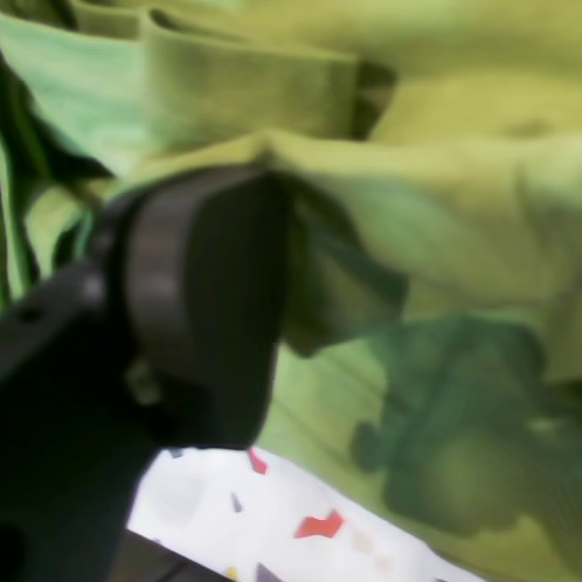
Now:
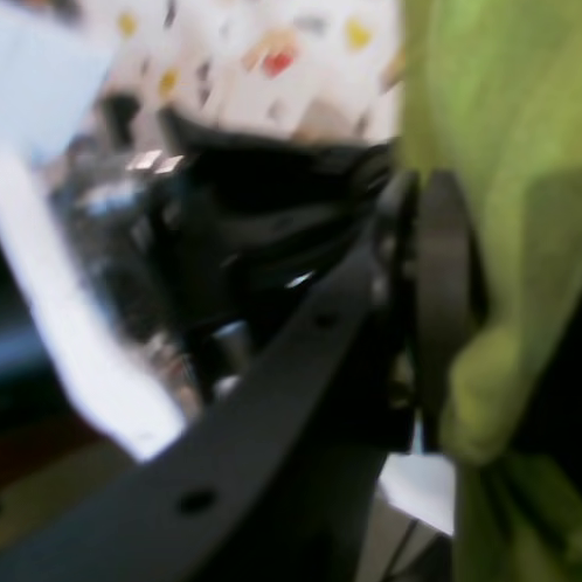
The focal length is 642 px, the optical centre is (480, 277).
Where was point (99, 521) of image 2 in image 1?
on the gripper
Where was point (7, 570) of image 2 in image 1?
on the gripper
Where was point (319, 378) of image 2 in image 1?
on the gripper
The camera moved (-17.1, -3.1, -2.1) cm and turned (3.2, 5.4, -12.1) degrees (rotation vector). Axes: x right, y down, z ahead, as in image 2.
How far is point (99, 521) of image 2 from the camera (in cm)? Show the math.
Same point in image 1: it moves with the camera, so can't triangulate
Depth ≈ 5.6 cm
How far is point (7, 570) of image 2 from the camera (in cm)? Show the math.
Same point in image 1: it moves with the camera, so can't triangulate
Depth ≈ 5.1 cm
